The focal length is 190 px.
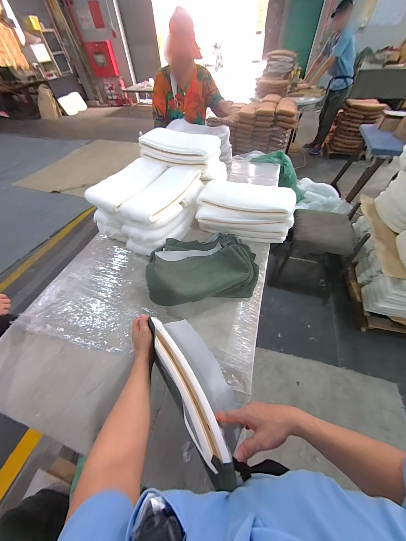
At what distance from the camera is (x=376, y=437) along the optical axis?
110.7 cm

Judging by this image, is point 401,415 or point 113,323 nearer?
point 113,323

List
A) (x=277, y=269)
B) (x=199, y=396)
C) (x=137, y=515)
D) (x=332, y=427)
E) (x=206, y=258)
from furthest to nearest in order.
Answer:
(x=277, y=269) > (x=206, y=258) > (x=199, y=396) > (x=332, y=427) > (x=137, y=515)

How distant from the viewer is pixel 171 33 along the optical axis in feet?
3.843

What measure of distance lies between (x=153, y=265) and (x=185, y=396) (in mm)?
490

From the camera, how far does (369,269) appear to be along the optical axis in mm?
1380

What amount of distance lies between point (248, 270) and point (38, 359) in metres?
0.886

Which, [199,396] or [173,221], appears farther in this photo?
[173,221]

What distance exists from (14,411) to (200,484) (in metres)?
0.619

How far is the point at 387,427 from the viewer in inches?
43.55

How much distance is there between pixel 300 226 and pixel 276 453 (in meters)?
1.550

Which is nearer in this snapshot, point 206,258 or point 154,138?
point 206,258

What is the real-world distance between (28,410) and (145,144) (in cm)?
129.0

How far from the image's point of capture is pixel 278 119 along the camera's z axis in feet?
6.841

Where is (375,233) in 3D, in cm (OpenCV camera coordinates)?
(126.2, -27.4, 136.9)

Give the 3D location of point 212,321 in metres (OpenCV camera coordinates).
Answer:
(0.039, 0.210, 0.769)

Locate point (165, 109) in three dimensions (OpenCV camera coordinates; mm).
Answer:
(-297, -1269, 1475)

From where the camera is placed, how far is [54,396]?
2.068ft

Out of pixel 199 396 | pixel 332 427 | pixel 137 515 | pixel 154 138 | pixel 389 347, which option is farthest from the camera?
pixel 389 347

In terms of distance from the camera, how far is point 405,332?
1275 mm

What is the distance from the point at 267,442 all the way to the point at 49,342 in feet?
2.695

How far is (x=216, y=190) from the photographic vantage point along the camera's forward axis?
98.1 centimetres

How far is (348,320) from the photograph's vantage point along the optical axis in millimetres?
1437
